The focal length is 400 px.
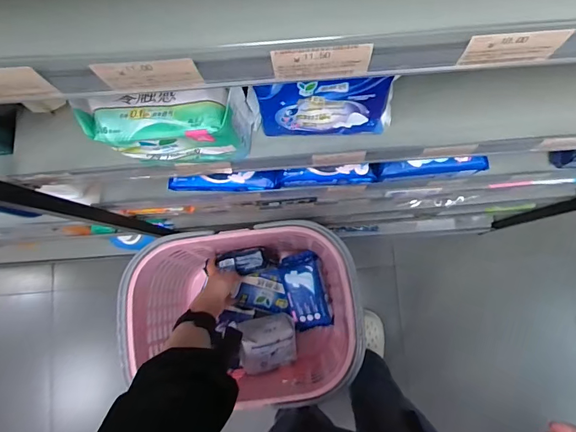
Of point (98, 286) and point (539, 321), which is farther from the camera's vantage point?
point (539, 321)

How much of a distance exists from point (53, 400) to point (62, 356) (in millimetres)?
217

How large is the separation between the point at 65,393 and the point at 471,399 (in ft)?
5.554

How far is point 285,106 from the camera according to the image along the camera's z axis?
36.2 centimetres

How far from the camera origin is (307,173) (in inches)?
21.49

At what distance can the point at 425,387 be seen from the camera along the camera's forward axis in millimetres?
1626

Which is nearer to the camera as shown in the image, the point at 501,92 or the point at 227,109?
the point at 227,109

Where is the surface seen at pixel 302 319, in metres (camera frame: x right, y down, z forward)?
(0.032, 0.221, 0.864)

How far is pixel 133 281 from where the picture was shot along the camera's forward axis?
2.358ft

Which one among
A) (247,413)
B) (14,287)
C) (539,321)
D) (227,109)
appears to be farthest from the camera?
(539,321)

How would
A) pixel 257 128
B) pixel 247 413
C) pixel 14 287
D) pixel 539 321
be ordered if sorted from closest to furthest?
1. pixel 257 128
2. pixel 247 413
3. pixel 14 287
4. pixel 539 321

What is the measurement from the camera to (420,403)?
1.656m

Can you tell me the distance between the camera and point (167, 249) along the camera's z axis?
76.4 centimetres

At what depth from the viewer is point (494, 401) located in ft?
5.481

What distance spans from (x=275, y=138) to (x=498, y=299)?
1657 mm

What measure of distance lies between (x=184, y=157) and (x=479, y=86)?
0.343 m

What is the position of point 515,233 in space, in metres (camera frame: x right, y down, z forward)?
(0.981, 0.074, 1.675)

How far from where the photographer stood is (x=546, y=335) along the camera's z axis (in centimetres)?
169.4

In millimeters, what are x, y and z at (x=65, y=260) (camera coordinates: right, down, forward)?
(-760, 154, 1438)

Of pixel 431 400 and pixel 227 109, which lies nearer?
pixel 227 109

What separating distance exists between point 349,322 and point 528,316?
1425mm

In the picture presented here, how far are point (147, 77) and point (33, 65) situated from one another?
57 millimetres

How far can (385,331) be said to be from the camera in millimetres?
1375
